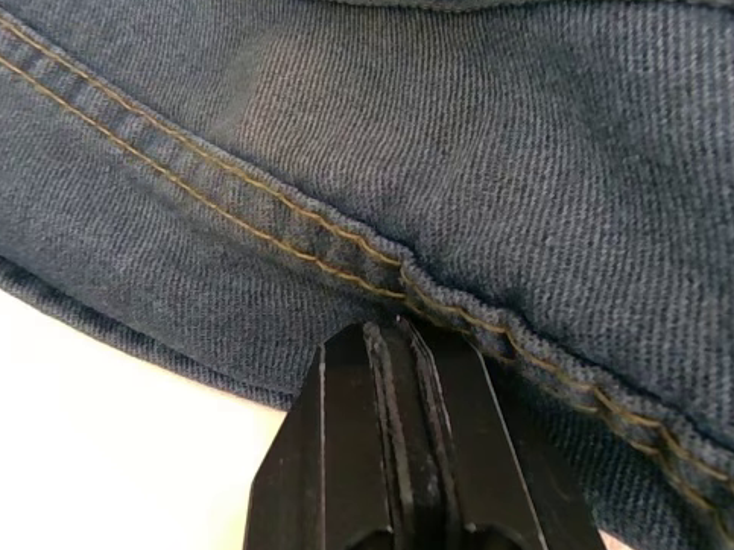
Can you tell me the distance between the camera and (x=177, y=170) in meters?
0.098

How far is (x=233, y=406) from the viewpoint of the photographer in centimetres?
10.2

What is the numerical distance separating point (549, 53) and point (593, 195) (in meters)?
0.020

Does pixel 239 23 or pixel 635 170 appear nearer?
pixel 635 170

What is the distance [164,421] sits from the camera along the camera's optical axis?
0.342 ft

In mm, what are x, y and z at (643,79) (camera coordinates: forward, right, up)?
(70, 32, 23)

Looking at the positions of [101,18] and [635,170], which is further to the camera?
[101,18]

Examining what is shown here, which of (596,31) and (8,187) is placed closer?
(596,31)

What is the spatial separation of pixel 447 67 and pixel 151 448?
0.263 feet

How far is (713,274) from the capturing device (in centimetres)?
6.6

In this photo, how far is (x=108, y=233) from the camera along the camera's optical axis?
102 mm

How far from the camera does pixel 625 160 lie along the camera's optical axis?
7.2 centimetres

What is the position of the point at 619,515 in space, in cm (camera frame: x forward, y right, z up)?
(7.5, 3.2, -3.0)

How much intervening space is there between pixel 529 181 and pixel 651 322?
2.3 centimetres

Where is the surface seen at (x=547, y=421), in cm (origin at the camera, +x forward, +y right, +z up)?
(7.6, 2.3, -1.9)

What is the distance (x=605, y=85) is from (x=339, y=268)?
0.043m

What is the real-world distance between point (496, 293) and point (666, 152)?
25 mm

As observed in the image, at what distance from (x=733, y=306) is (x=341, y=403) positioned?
0.044m

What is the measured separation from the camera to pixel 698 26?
2.62 inches

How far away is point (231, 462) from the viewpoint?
0.328 ft

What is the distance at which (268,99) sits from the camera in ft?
0.316
